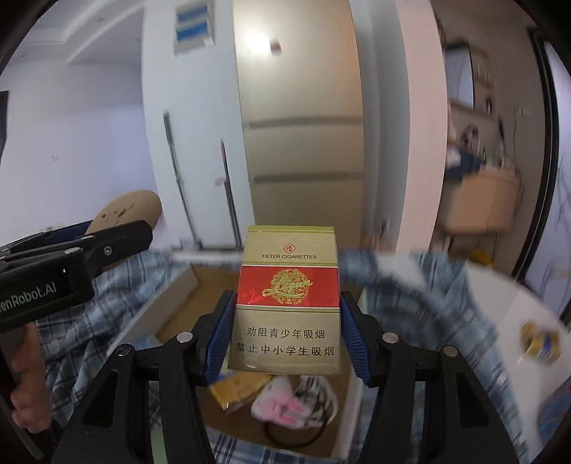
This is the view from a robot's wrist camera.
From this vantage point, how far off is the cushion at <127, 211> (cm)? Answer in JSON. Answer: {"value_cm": 12.7}
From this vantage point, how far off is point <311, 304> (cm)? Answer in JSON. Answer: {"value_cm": 10.7}
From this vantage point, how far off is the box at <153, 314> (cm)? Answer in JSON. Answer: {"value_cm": 22.3}
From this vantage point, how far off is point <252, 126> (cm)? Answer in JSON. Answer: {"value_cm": 83.2}
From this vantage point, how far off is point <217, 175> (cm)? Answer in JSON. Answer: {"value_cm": 145.6}
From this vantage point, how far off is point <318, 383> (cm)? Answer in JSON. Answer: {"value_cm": 16.4}
